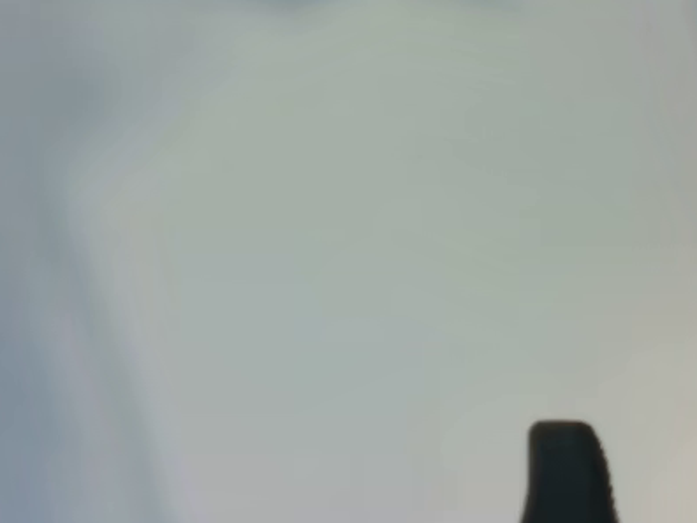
### The spot at pixel x=375, y=388 — depth? Answer in cm. A rough figure will do.
25 centimeters

### What distance is there between the spot at pixel x=516, y=9 and the spot at pixel x=449, y=314? Answer in cm. A rough figure will do.
8 centimeters

### distance from camera to the spot at pixel x=449, y=314? Answer in cm. A rough figure will do.
24 centimeters

